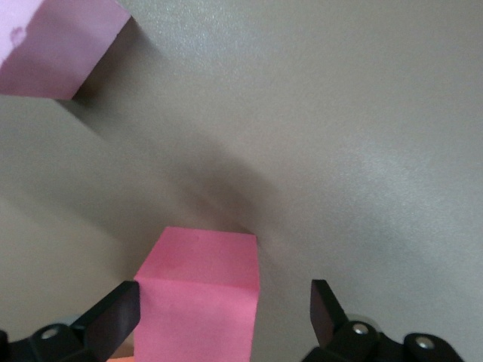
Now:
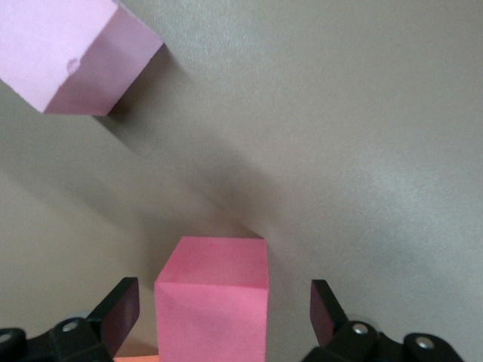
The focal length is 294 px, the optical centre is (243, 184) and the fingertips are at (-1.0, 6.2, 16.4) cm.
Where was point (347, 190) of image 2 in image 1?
[336, 175]
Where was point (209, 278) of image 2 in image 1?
[194, 275]
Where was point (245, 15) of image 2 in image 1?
out of view
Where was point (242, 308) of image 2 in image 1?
[230, 308]
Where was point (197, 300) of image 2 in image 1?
[180, 298]
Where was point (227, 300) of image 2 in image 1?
[213, 299]
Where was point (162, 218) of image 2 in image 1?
[140, 209]
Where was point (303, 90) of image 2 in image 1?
[287, 67]
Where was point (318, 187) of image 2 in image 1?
[305, 172]
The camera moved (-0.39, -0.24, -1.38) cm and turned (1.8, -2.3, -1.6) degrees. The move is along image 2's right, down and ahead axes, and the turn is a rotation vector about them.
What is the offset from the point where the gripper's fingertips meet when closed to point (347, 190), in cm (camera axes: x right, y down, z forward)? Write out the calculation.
In image 1: (336, 175)
Lens distortion: small
Corrected for the turn = (336, 175) rotated by (-1.8, 2.3, 1.6) degrees = (349, 187)
Shift in y = 187 - 190 = -3 px, too small to triangulate
Depth by eye ~ 19.4 cm
Right of the camera = (x - centre x) * depth / focal length = (347 - 243) * 19.4 / 294 = 6.9 cm
Down from the camera = (y - centre y) * depth / focal length = (190 - 184) * 19.4 / 294 = 0.4 cm
From the fingertips = (right, down, depth) - fingertips = (6.9, 0.4, 19.4) - (-1.0, 6.2, 16.4) = (7.9, -5.8, 3.0) cm
Between the fingers? no
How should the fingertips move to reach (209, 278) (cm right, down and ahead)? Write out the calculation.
In image 1: (194, 275)
Lens distortion: small
Corrected for the turn = (194, 275) rotated by (-1.8, 2.3, 1.6) degrees = (203, 283)
Shift in x = 203 - 209 = -6 px, too small to triangulate
Depth by eye ~ 15.5 cm
Right of the camera = (x - centre x) * depth / focal length = (209 - 243) * 15.5 / 294 = -1.8 cm
Down from the camera = (y - centre y) * depth / focal length = (278 - 184) * 15.5 / 294 = 5.0 cm
From the fingertips = (right, down, depth) - fingertips = (-1.8, 5.0, 15.5) - (-1.0, 6.2, 16.4) = (-0.8, -1.2, -0.9) cm
Between the fingers? maybe
